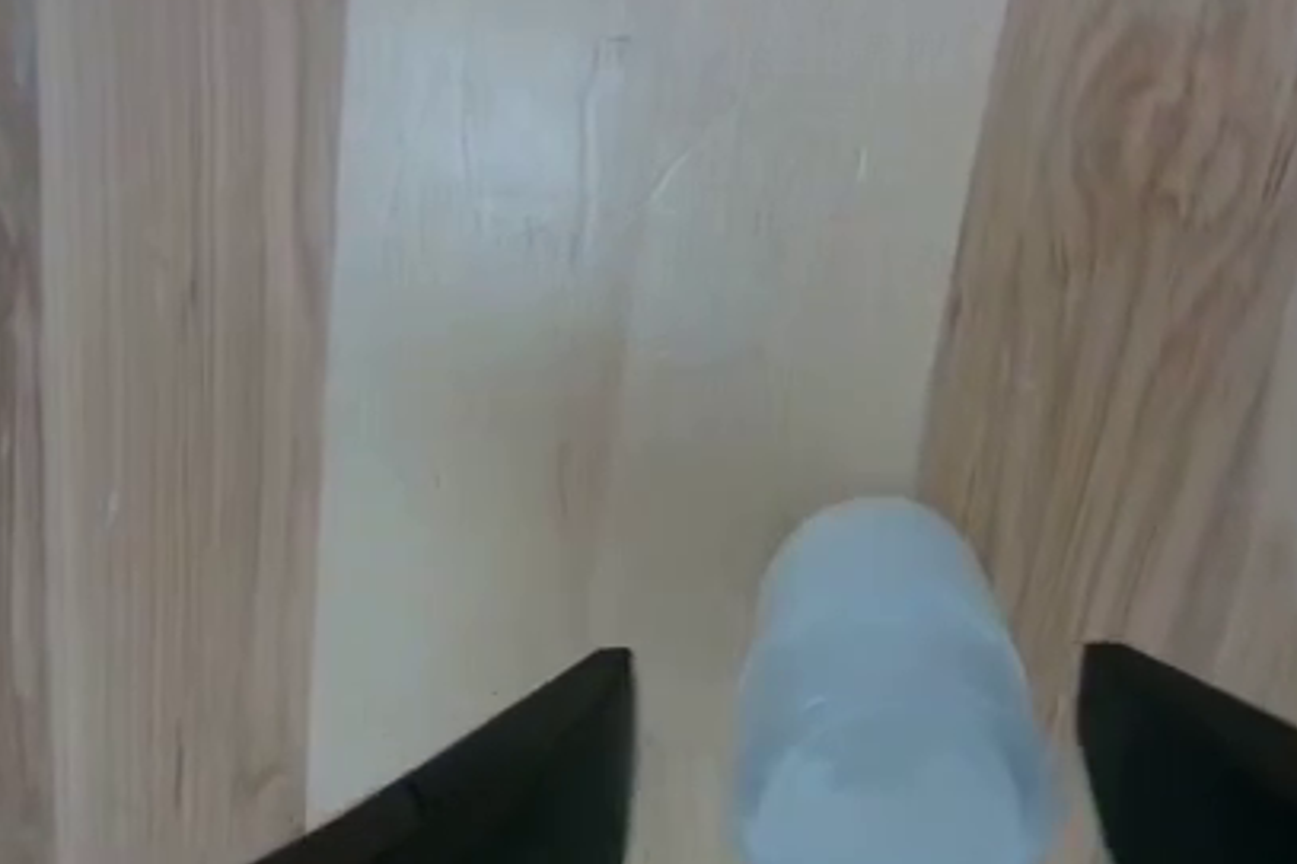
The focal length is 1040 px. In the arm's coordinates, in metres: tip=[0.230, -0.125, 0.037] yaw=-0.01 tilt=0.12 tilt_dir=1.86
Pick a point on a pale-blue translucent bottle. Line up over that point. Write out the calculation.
Pale-blue translucent bottle: at (887, 741)
Spot straight below the gripper: (858, 695)
Gap right in the picture ~ 0.002 m
Gap up in the picture ~ 0.003 m
Picture right, in the arm's axes = (cos(yaw), sin(yaw)) = (cos(-0.01), sin(-0.01)) = (1.000, -0.010)
Picture up, in the arm's axes = (-sin(yaw), cos(yaw)) = (0.010, 1.000)
Move = gap right * picture right + gap up * picture up = 0.002 * (1.000, -0.010) + 0.003 * (0.010, 1.000) = (0.002, 0.003) m
Goal = tip + move = (0.230, -0.125) + (0.002, 0.003) = (0.232, -0.122) m
Distance to move = sqrt(0.002**2 + 0.003**2) = 0.004 m
Already lined up (within 0.02 m)? 0.004 < 0.02, so yes
